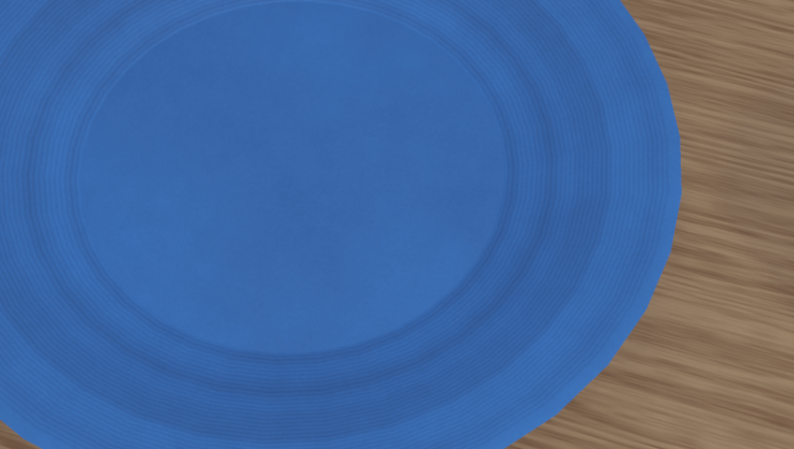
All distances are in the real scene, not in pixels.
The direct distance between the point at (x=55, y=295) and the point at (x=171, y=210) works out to 4 cm.
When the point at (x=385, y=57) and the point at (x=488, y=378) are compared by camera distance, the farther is the point at (x=385, y=57).
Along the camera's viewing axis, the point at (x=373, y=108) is 29 cm out.
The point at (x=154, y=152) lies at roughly 28 cm from the camera.
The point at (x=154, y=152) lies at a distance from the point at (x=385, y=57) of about 7 cm.
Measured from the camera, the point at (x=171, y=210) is 27 cm away.
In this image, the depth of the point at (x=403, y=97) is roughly 29 cm.
